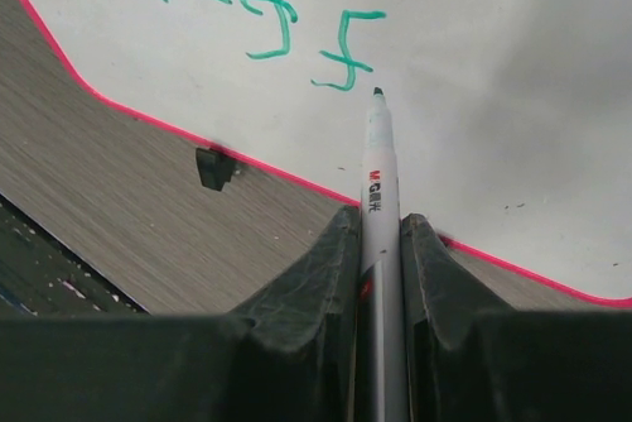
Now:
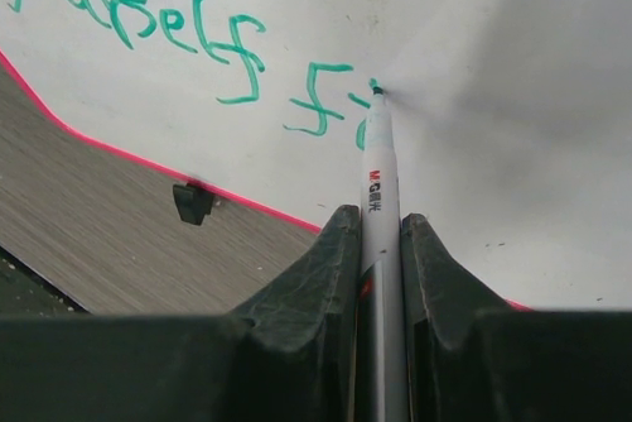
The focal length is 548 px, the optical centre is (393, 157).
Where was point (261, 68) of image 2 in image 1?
[294, 19]
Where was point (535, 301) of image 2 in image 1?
[552, 267]
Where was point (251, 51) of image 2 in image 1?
[286, 0]
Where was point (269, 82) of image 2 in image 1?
[300, 34]
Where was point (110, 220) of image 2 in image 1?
[130, 187]
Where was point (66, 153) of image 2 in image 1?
[90, 120]
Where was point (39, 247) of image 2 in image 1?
[60, 212]
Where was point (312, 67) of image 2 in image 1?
[345, 16]
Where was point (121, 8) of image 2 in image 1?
out of view
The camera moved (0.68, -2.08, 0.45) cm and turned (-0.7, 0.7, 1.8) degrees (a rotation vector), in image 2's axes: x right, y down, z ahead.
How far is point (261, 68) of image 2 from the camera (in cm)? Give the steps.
Match in image 1: (294, 19)
Lens distortion: small
With the camera's turn undone = (294, 19) rotated by (0.7, -0.7, -1.8) degrees = (282, 15)
Parallax in y = 15 − 68 = -53 px
Pixels from centre = 15 − 157 = -142 px
Depth = (focal length × move down − pixels from centre × move ahead) / parallax = (548 × (-2.08) − (-142) × 0.45) / (-53) = (-1139.84 − (-63.9)) / (-53) = -1075.94 / (-53) = 20.3 cm
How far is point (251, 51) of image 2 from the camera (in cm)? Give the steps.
Match in image 1: (286, 0)
Lens distortion: small
With the camera's turn undone = (286, 0) rotated by (0.7, -0.7, -1.8) degrees = (274, -4)
Parallax in y = -4 − 51 = -55 px
Pixels from centre = -4 − 157 = -161 px
Depth = (focal length × move down − pixels from centre × move ahead) / parallax = (548 × (-2.08) − (-161) × 0.45) / (-55) = (-1139.84 − (-72.45)) / (-55) = -1067.39 / (-55) = 19.4 cm
